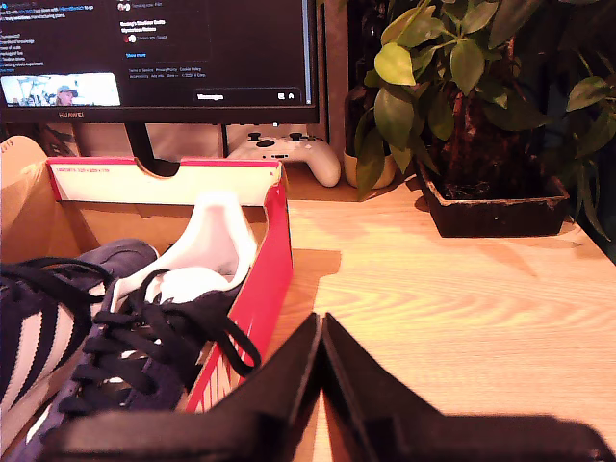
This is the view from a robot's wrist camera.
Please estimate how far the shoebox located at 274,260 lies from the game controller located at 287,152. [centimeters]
I get 28.0 centimeters.
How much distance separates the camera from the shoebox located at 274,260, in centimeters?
About 33.8 centimeters from the camera.
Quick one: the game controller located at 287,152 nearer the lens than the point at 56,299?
No.
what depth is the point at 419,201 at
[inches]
Looks like 20.8 inches.
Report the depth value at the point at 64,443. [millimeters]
Estimated at 53 millimeters.
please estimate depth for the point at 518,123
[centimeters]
The depth is 41.6 centimeters.
